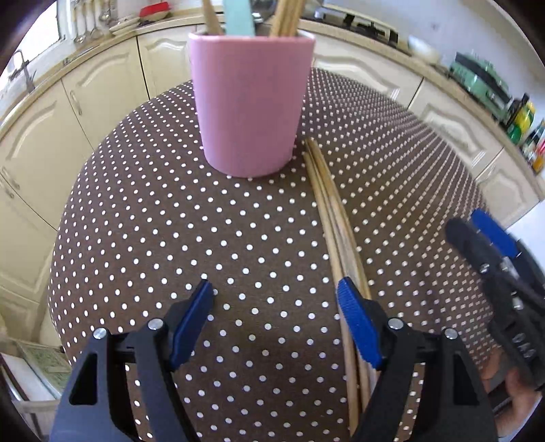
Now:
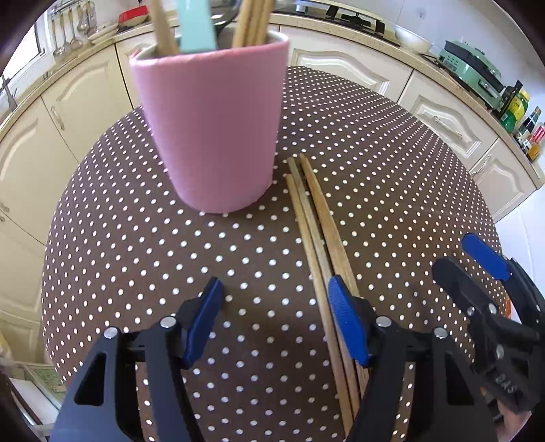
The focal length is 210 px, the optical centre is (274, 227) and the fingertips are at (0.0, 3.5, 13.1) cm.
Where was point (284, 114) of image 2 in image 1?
[303, 105]
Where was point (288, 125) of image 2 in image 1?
[306, 115]
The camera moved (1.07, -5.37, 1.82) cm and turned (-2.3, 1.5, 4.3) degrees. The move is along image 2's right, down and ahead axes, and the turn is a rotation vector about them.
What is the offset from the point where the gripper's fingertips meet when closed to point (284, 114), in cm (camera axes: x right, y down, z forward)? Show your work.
Same point in image 1: (303, 105)
Lens distortion: too large to triangulate
Depth ≈ 19.5 cm
Right of the camera ≈ 1.1 cm
Down from the camera ≈ -11.7 cm
Offset = (right, down, depth) - fingertips = (1.1, -11.7, 19.5) - (0.0, 3.5, 13.1) = (1.1, -15.2, 6.4) cm
Between the fingers? no
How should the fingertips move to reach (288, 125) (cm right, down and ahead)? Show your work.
Same point in image 1: (306, 115)
Lens distortion: too large to triangulate
Depth ≈ 18.7 cm
Right of the camera ≈ 1.3 cm
Down from the camera ≈ -9.9 cm
Offset = (right, down, depth) - fingertips = (1.3, -9.9, 18.7) - (0.0, 3.5, 13.1) = (1.3, -13.4, 5.6) cm
Between the fingers? no
